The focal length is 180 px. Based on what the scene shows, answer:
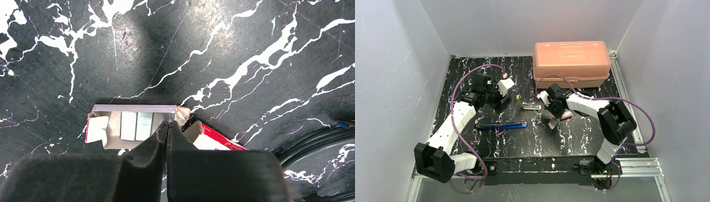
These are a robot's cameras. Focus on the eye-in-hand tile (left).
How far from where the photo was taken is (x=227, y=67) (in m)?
0.139

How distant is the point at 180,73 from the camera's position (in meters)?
0.140

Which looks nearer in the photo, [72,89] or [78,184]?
[78,184]

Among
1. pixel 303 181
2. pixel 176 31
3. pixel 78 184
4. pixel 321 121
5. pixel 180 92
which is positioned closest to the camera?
pixel 78 184

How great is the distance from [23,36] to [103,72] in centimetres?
5.4

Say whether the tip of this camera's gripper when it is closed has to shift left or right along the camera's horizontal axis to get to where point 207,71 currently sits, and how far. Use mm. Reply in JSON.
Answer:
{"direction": "right", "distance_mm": 31}

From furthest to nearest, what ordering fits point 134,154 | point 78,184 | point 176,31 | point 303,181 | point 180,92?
1. point 303,181
2. point 180,92
3. point 176,31
4. point 134,154
5. point 78,184

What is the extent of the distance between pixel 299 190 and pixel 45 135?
0.300 meters

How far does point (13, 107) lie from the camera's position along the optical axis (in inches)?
5.83

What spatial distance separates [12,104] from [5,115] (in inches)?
0.62

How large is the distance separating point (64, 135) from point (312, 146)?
23.0 cm

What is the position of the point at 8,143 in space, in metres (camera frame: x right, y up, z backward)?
(-0.158, -0.038, -0.168)

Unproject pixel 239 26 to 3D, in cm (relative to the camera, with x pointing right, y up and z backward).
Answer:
(4.2, 5.2, -12.4)

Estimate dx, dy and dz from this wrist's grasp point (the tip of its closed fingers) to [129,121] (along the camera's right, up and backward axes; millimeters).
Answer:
(-34, 2, -6)

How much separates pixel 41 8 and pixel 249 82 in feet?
0.503

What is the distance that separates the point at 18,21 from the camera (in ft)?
0.378

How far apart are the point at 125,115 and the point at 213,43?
90 millimetres

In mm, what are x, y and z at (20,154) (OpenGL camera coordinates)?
(-154, -51, -176)

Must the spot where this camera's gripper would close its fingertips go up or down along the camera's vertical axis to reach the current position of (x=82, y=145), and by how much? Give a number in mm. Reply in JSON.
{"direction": "down", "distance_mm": 24}

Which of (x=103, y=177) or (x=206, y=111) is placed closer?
(x=103, y=177)

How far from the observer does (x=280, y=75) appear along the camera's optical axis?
0.474 feet

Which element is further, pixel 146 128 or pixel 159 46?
pixel 146 128

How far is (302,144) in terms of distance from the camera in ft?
0.580

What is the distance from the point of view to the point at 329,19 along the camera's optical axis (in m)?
0.124

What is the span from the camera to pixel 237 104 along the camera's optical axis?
15.8cm

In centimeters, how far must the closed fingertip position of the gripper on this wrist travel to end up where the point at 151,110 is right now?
1.8

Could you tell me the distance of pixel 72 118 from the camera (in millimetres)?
156
